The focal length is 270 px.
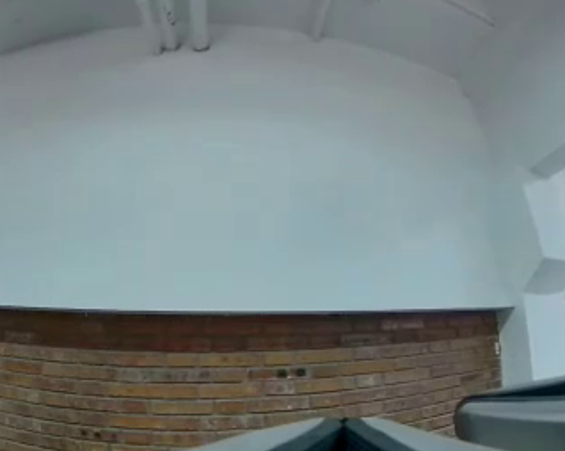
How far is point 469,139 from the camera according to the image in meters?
1.426

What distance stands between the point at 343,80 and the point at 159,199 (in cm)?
112.8

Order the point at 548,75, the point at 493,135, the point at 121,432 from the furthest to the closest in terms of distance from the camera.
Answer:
the point at 493,135, the point at 548,75, the point at 121,432

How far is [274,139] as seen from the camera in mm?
1208

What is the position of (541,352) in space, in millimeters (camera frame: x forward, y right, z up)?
(810, 1233, -557)

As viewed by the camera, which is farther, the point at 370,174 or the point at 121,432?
the point at 370,174

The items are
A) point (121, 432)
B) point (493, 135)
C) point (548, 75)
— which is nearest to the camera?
point (121, 432)

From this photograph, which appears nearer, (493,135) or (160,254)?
(160,254)

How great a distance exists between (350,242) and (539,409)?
994 millimetres

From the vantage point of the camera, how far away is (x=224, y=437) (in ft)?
2.609

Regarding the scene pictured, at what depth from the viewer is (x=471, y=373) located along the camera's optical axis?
93.8cm

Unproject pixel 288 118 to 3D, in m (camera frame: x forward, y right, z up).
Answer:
(1.272, 0.018, 0.502)

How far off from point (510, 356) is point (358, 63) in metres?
1.889

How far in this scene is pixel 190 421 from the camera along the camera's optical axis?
816 mm

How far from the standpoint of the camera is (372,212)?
110.5 centimetres

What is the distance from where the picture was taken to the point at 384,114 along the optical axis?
54.24 inches

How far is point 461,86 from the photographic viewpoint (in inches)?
66.15

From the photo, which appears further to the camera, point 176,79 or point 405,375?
point 176,79

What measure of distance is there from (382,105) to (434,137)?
1.105 feet

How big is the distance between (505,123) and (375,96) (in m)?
0.804

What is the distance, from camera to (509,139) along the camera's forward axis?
1.252 metres

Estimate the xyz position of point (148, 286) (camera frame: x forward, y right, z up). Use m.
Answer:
(0.907, -0.472, -0.193)

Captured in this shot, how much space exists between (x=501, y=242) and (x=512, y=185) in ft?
1.020
